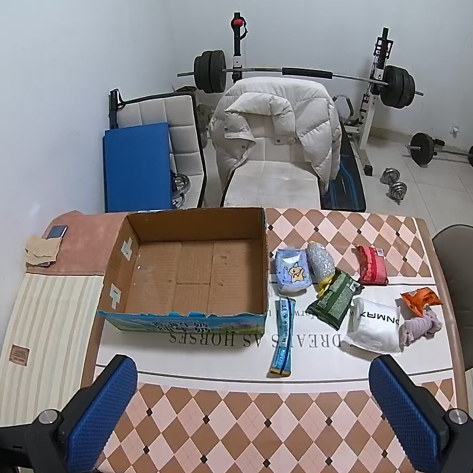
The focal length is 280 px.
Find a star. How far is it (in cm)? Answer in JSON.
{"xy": [291, 272], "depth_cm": 62.2}
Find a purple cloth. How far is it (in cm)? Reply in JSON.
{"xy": [420, 327], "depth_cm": 53.5}
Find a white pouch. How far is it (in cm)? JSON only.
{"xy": [374, 327], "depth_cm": 52.2}
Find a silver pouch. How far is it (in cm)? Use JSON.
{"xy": [320, 257], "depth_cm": 63.9}
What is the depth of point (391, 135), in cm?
211.2
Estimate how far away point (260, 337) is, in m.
0.566
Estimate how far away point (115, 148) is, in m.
1.021
